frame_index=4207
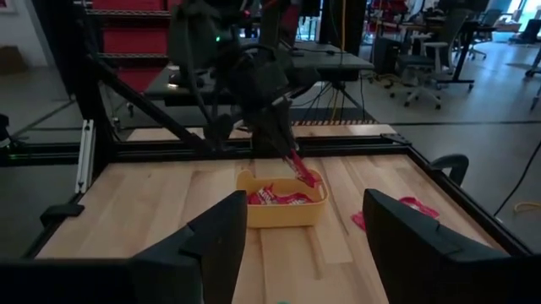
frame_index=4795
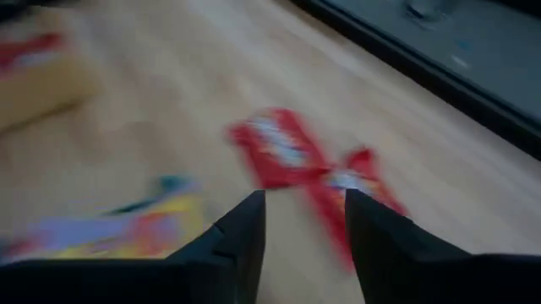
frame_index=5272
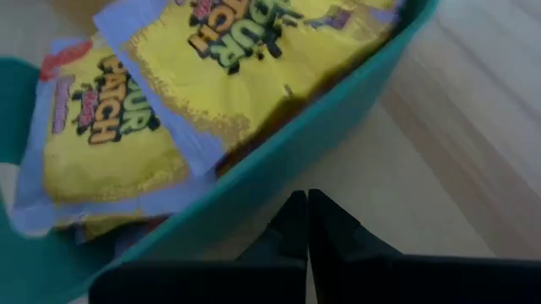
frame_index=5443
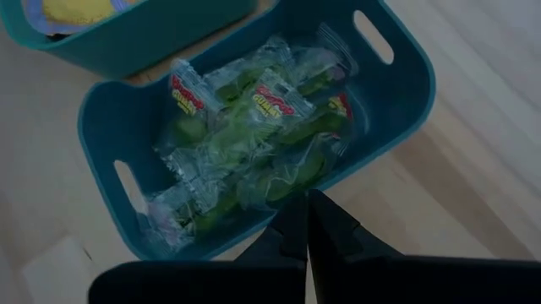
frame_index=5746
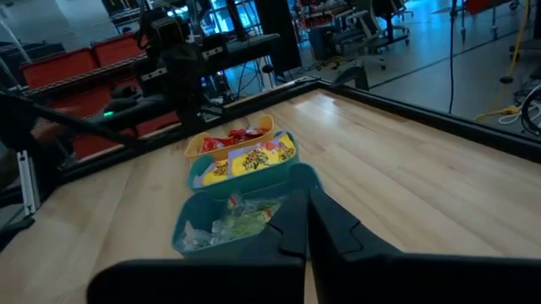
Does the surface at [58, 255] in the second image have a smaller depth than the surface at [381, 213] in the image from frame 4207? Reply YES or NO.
NO
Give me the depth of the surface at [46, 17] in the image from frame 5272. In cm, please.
roughly 20.9 centimetres
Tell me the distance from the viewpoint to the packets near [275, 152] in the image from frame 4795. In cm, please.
roughly 24.1 centimetres
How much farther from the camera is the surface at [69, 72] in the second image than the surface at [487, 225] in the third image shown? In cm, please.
17.0 centimetres
